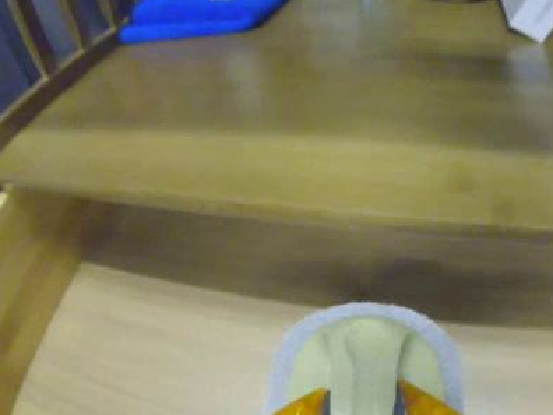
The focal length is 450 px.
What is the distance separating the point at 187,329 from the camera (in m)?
0.29

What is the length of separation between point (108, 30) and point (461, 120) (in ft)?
1.09

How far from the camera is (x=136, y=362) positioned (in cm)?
27.6

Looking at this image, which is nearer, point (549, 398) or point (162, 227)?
point (549, 398)

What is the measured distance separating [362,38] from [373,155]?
0.15 m

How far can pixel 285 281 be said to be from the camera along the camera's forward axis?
29.9 centimetres

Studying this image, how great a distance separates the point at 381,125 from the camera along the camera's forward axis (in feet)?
0.72

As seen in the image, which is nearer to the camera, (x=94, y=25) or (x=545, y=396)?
(x=545, y=396)

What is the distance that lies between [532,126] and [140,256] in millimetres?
289

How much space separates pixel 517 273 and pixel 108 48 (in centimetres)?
39.7

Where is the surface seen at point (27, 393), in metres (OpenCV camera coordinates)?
(-0.195, 0.153, 0.268)

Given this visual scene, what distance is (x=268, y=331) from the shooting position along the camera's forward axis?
10.83 inches

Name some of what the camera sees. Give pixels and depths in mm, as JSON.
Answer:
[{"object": "countertop", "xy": [421, 120], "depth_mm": 216}, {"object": "pale brush", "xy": [363, 359], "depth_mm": 144}]

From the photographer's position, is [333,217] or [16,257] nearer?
[333,217]

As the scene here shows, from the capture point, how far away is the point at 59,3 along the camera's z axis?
1.000ft

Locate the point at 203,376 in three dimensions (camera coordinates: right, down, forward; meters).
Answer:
(-0.050, 0.120, 0.261)

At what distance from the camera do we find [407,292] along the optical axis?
0.27 metres

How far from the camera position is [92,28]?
1.165ft
